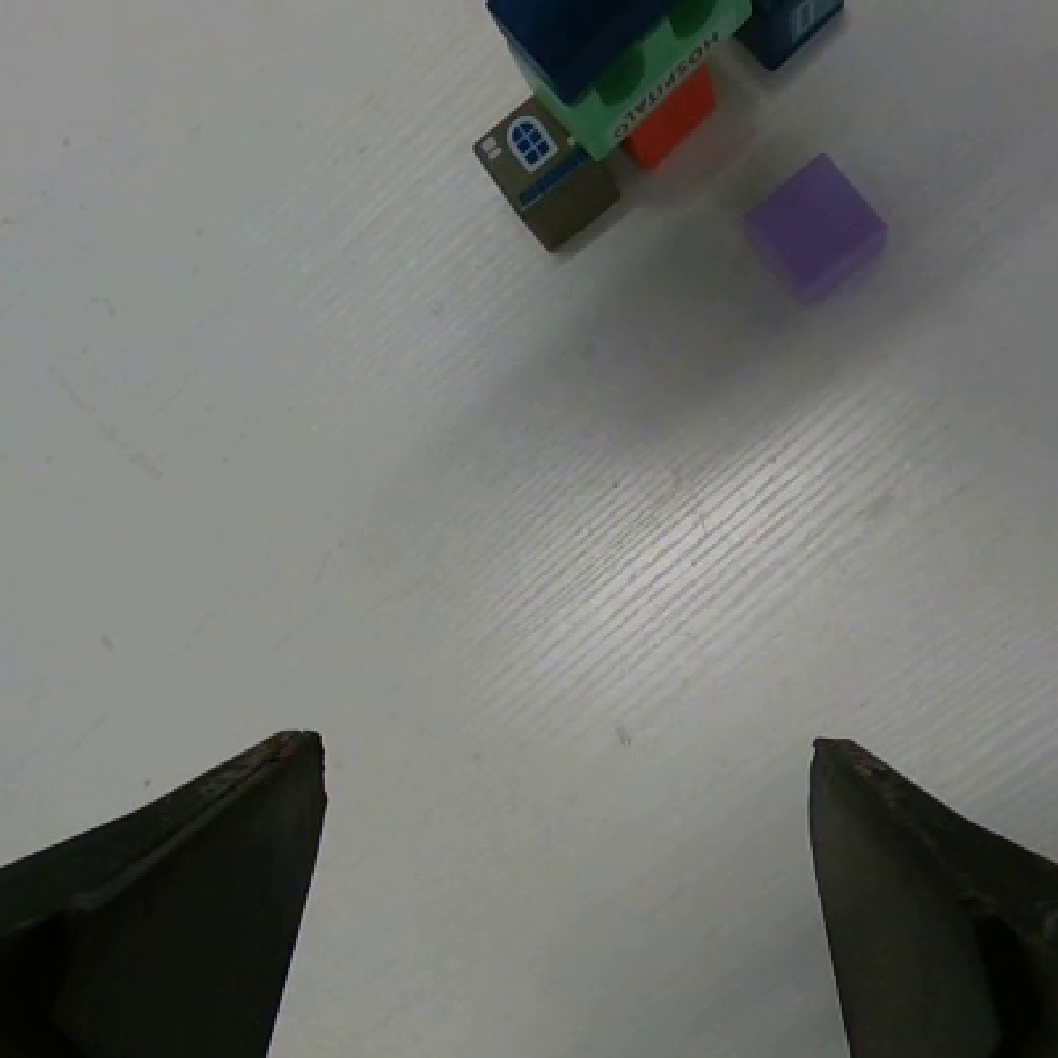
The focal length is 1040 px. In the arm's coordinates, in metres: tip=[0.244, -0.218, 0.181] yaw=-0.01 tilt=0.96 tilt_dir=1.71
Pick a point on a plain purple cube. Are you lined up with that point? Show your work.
Plain purple cube: pixel (816, 222)
Where the gripper would land if lowered vertically: (701, 729)
Gap right in the image ≈ 0.037 m
Gap up in the image ≈ 0.145 m
Image right, in the arm's axes = (cos(yaw), sin(yaw)) = (cos(-0.01), sin(-0.01)) = (1.000, -0.010)
Image up, in the arm's axes = (-sin(yaw), cos(yaw)) = (0.010, 1.000)
Move = gap right × image right + gap up × image up = 0.037 × (1.000, -0.010) + 0.145 × (0.010, 1.000) = (0.038, 0.145) m
Goal = tip + move = (0.244, -0.218) + (0.038, 0.145) = (0.282, -0.073) m
Length of the move = √(0.038² + 0.145²) = 0.150 m
Lined up (within 0.02 m)? 0.150 ≥ 0.02, so no
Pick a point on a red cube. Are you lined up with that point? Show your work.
Red cube: pixel (671, 120)
Where the gripper would land if lowered vertically: (701, 729)
Gap right in the image ≈ -0.006 m
Gap up in the image ≈ 0.181 m
Image right, in the arm's axes = (cos(yaw), sin(yaw)) = (cos(-0.01), sin(-0.01)) = (1.000, -0.010)
Image up, in the arm's axes = (-sin(yaw), cos(yaw)) = (0.010, 1.000)
Move = gap right × image right + gap up × image up = -0.006 × (1.000, -0.010) + 0.181 × (0.010, 1.000) = (-0.004, 0.181) m
Goal = tip + move = (0.244, -0.218) + (-0.004, 0.181) = (0.240, -0.037) m
Length of the move = √((-0.004)² + 0.181²) = 0.181 m
Lined up (within 0.02 m)? 0.181 ≥ 0.02, so no
